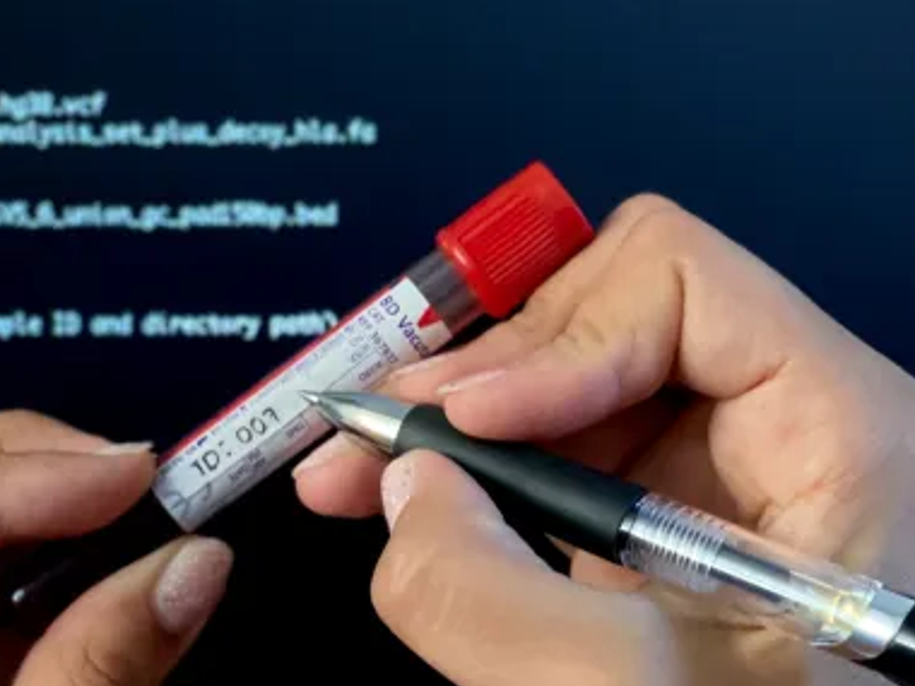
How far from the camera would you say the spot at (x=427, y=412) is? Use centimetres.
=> 22.5 cm
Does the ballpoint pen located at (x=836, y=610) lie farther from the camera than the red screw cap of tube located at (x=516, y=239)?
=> nope
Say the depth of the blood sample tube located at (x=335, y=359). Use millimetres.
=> 236 mm
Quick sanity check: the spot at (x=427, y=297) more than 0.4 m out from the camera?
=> nope
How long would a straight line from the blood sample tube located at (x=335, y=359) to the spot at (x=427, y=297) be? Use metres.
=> 0.016 m
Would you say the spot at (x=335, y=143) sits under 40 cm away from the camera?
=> yep
